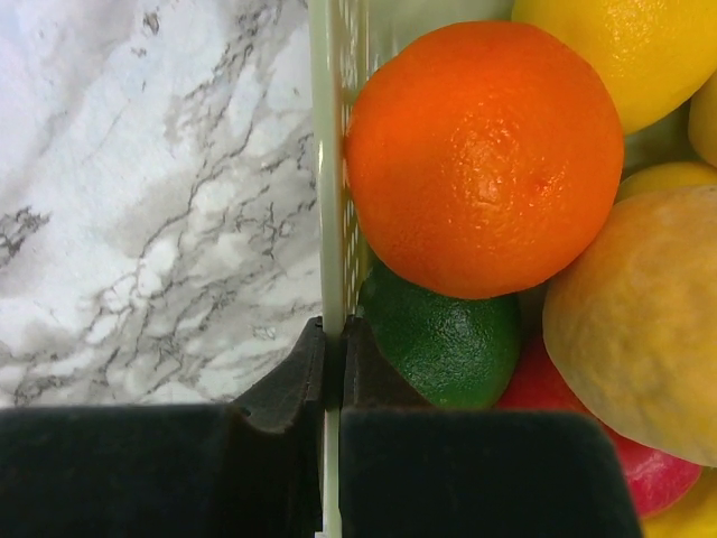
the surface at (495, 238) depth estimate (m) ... 0.107
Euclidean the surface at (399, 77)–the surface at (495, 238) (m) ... 0.048
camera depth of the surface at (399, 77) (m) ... 0.112
